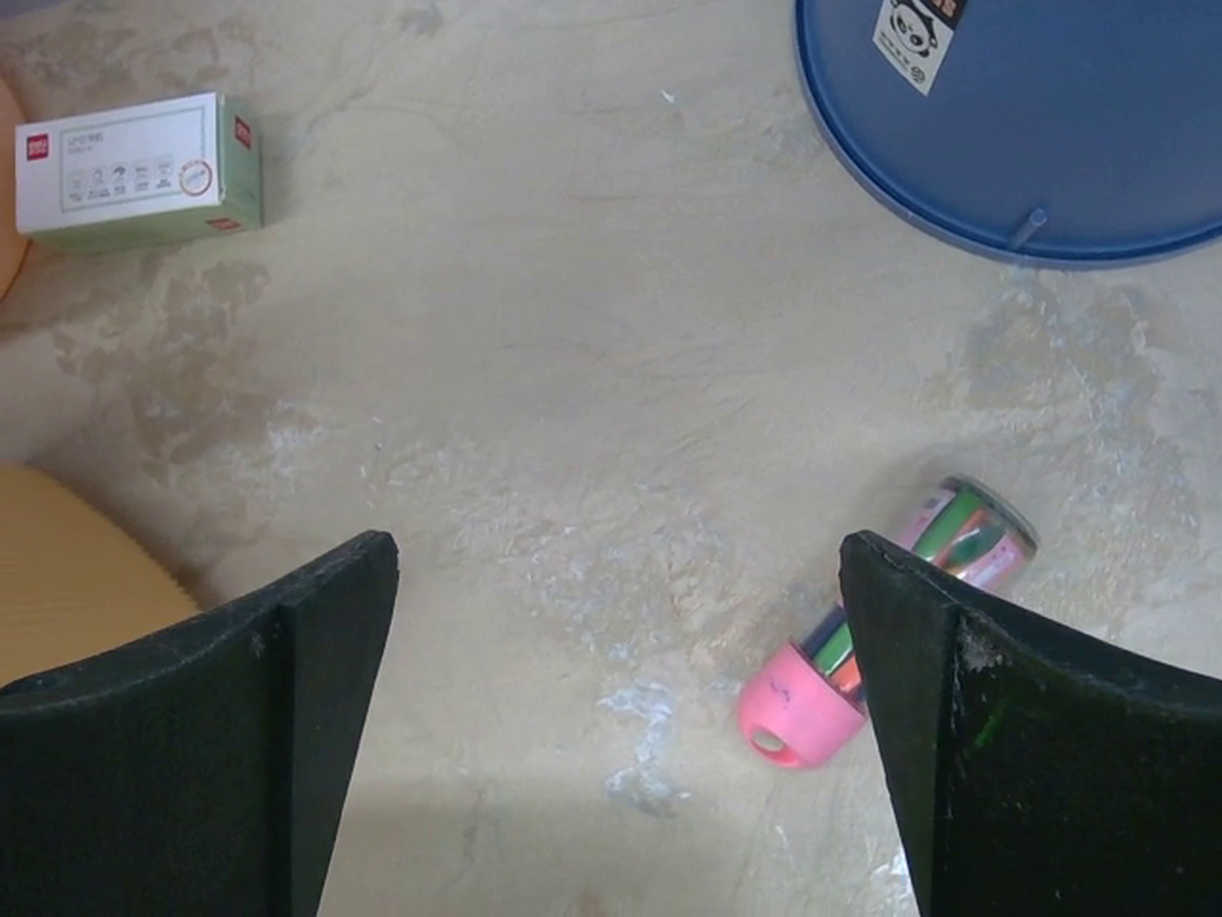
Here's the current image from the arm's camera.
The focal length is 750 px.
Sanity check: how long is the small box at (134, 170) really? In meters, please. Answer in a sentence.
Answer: The longest visible dimension of the small box at (134, 170) is 0.118 meters.
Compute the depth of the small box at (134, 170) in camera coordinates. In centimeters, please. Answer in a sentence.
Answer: Relative to the camera, the small box at (134, 170) sits at a depth of 35.4 centimeters.
